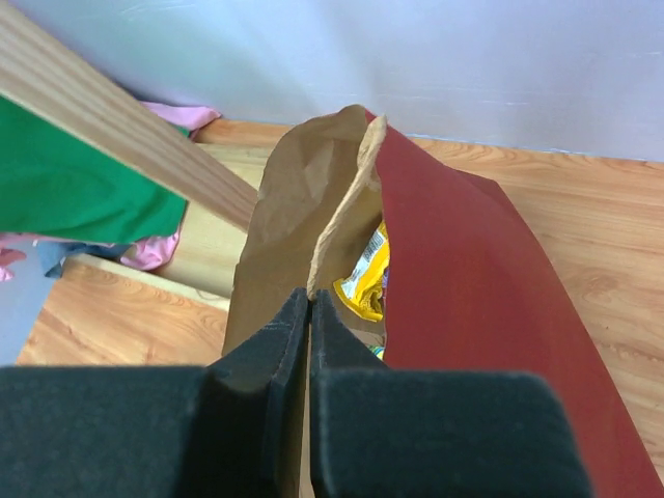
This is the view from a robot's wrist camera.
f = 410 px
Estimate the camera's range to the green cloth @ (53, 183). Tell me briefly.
Approximately 59.4 centimetres.
